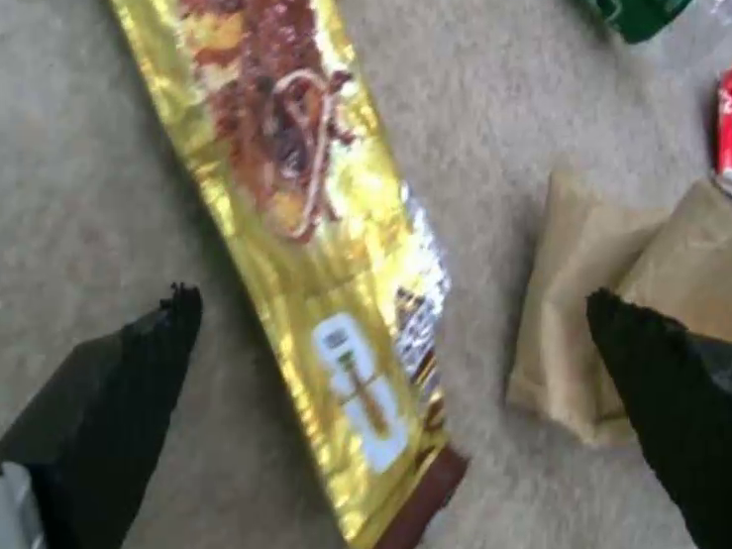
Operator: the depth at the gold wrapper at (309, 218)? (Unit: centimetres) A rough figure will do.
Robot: 13 cm
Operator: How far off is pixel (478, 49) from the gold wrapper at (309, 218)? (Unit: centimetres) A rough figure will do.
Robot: 11 cm
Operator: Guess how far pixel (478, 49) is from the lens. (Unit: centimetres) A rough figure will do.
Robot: 21 cm
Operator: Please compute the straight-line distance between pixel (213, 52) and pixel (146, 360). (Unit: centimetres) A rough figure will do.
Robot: 7 cm
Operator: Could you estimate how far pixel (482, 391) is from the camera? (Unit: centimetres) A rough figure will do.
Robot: 16 cm
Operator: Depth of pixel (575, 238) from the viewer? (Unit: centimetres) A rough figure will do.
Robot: 18 cm
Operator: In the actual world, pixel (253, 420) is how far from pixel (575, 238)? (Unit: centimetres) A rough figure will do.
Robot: 12 cm
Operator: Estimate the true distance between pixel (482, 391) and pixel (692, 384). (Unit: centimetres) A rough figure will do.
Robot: 7 cm
